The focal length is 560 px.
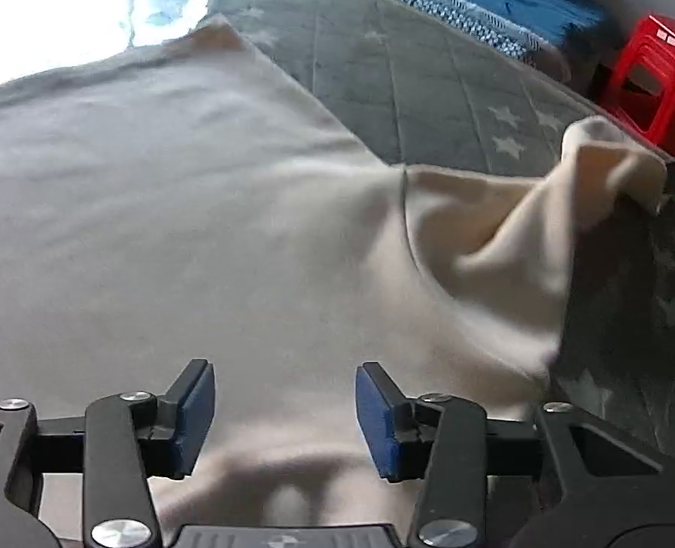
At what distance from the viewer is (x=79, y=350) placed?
179 mm

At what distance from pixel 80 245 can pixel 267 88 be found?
0.509 ft

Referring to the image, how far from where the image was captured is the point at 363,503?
0.152 meters

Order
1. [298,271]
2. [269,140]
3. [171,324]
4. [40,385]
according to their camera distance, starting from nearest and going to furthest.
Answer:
1. [40,385]
2. [171,324]
3. [298,271]
4. [269,140]

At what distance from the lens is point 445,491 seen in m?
0.075

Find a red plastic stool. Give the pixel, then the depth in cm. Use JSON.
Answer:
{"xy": [674, 86], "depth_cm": 116.6}

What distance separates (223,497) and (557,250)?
6.50 inches

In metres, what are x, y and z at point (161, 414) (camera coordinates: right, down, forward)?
(-0.033, 0.027, 0.099)

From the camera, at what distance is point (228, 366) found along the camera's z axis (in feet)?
0.608

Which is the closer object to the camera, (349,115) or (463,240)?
(463,240)

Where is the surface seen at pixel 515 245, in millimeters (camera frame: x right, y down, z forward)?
(75, -11, 228)

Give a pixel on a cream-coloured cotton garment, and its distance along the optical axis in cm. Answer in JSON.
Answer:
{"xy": [102, 236], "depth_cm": 22.0}

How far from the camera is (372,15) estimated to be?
0.443m

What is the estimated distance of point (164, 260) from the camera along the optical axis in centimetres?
21.6

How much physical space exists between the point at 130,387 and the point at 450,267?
0.425 ft

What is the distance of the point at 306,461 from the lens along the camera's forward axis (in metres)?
0.163

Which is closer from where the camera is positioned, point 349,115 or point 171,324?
point 171,324

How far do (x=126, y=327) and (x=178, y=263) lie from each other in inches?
1.47

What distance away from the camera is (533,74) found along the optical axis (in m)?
0.413
